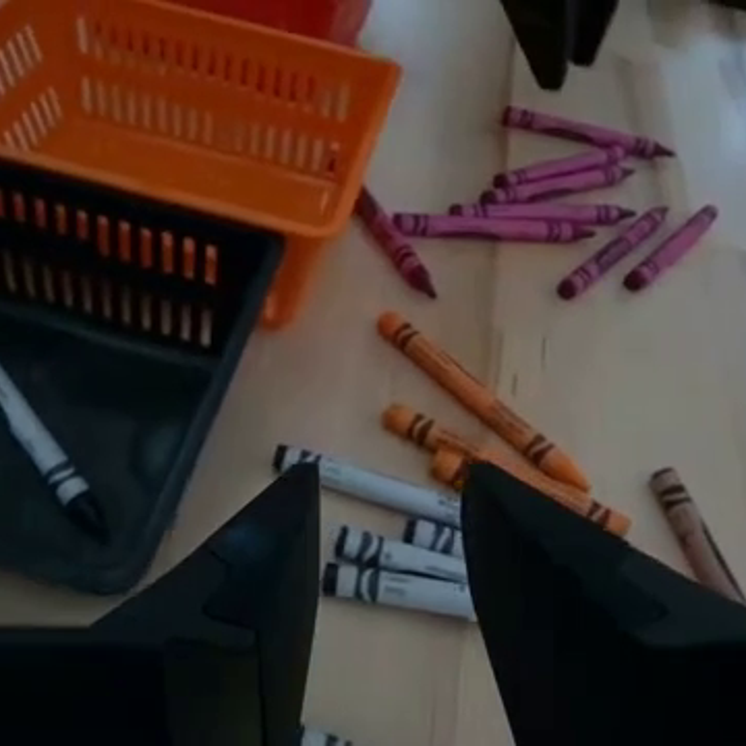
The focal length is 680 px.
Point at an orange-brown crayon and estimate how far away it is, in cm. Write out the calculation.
Location: (539, 452)
Edges: (381, 316), (585, 489)
Span in the image = √((585 − 381)² + (489 − 316)²) = 267 px
True span ≈ 9.1 cm
Depth = focal length × true span ÷ span in the image = 680 × 9.1 ÷ 267 = 23.2 cm
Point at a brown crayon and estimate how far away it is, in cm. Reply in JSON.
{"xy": [691, 531], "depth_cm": 21.0}
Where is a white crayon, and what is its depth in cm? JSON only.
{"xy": [425, 504], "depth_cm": 20.1}
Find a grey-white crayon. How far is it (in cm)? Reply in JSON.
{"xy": [388, 589], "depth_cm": 18.3}
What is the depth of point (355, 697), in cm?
17.1
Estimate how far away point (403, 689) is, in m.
0.174
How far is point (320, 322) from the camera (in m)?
0.250
